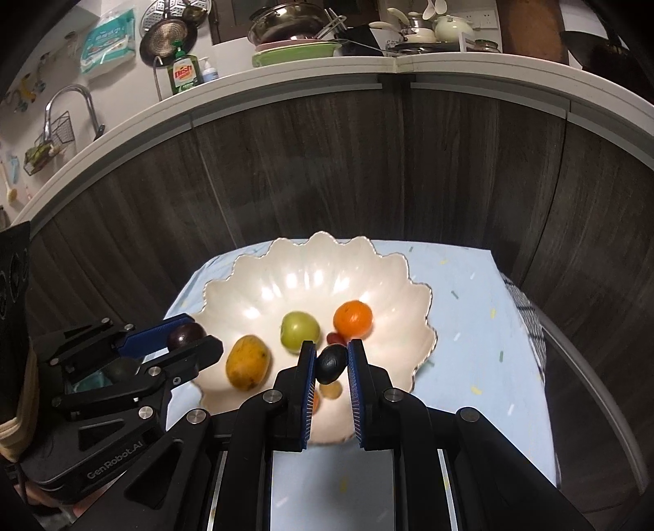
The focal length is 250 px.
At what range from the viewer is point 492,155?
0.31m

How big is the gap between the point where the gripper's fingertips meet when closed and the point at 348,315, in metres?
0.15

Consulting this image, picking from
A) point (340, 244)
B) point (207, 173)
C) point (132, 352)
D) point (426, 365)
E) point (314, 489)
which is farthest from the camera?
point (207, 173)

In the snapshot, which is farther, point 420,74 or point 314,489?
point 420,74

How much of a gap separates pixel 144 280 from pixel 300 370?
0.57 m

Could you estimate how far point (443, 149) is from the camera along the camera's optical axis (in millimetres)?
412

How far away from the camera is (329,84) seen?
0.38 meters

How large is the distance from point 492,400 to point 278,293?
31.2cm

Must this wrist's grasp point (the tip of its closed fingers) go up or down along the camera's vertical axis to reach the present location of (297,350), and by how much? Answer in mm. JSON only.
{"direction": "down", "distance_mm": 41}

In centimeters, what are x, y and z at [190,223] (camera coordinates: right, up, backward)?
(-29.1, 12.0, -45.6)

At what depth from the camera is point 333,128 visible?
449mm

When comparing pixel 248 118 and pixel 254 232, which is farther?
pixel 254 232

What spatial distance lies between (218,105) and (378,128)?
338mm

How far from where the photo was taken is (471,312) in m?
0.30

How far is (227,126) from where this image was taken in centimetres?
37.0

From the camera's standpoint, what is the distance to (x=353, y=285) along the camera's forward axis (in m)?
0.34

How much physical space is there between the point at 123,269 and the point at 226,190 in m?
0.31

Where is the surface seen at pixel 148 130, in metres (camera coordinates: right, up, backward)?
(-0.326, 0.269, -0.299)

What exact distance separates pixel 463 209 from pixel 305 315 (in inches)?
14.81

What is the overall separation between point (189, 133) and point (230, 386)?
1.392 feet

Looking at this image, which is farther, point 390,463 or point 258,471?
point 390,463

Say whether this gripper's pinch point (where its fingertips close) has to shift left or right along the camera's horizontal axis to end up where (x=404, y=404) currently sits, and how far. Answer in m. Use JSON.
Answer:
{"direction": "right", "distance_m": 0.023}

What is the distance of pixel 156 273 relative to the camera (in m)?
0.48

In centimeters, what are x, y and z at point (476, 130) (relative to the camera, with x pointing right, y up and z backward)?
(24.4, 25.4, -31.5)

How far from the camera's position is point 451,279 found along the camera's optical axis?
13.66 inches

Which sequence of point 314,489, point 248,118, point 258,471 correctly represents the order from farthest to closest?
point 248,118, point 314,489, point 258,471

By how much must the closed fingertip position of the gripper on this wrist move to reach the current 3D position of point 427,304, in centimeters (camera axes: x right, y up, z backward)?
(9.9, 1.2, -12.0)
